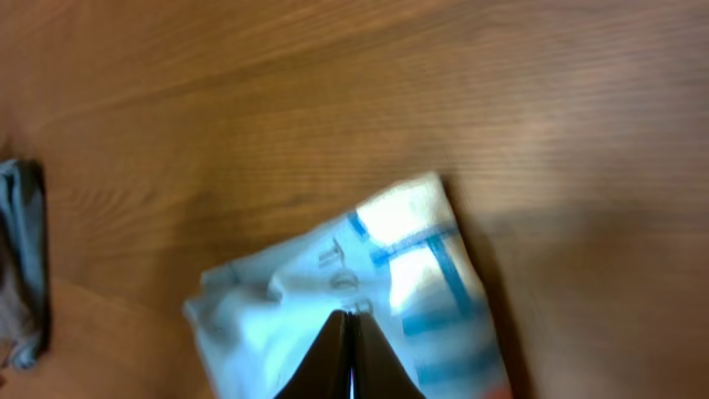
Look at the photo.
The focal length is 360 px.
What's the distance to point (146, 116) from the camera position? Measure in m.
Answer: roughly 0.333 m
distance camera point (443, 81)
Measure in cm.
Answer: roughly 18.5 cm
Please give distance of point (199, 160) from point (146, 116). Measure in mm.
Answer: roughly 88 mm
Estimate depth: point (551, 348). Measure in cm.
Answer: roughly 16.6 cm
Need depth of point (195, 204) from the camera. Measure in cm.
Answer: roughly 30.1 cm
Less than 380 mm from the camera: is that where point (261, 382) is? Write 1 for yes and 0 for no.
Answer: 1
